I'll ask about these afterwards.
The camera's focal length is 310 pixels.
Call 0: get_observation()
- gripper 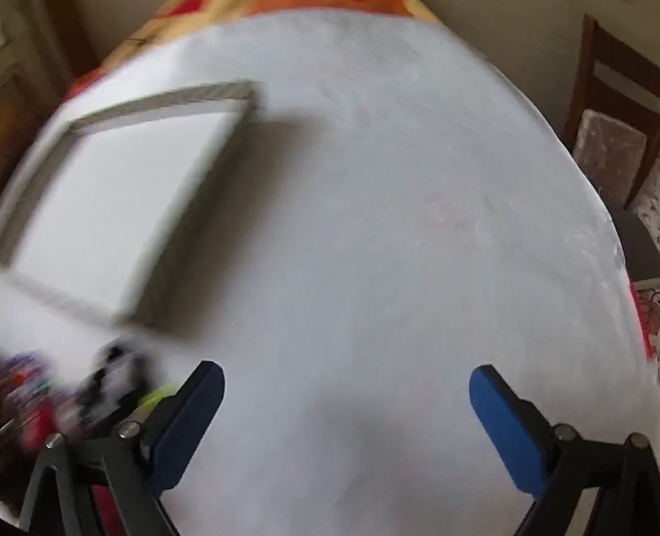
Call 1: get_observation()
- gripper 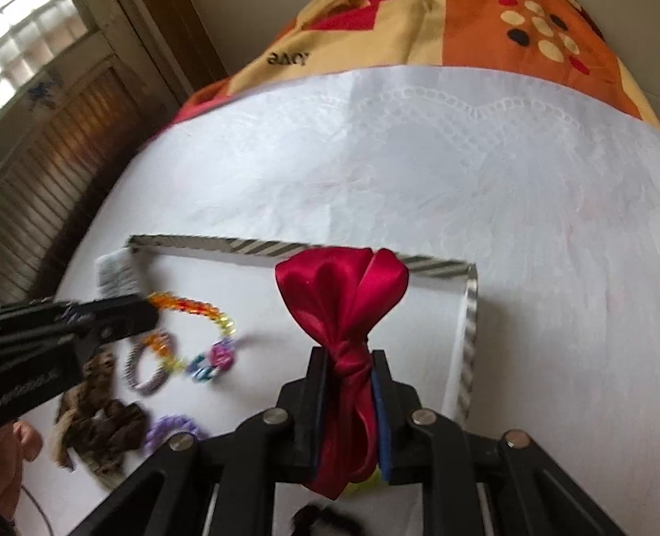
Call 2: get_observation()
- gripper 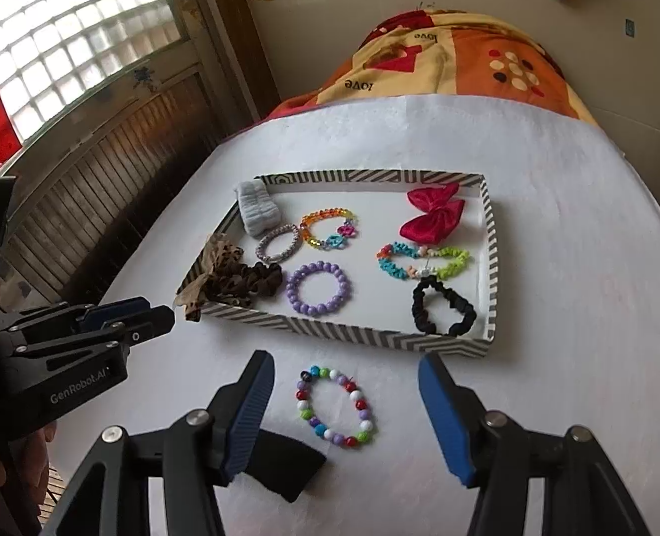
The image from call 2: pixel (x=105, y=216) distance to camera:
50.4 cm
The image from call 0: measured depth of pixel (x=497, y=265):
17.5 cm
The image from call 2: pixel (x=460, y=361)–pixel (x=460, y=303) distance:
5.2 cm
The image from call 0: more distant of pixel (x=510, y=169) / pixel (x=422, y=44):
Pixel (x=422, y=44)
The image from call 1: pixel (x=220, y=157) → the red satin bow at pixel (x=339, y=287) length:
26.4 cm
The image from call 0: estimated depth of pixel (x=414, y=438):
13.2 cm
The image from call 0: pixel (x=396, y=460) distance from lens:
12.8 cm
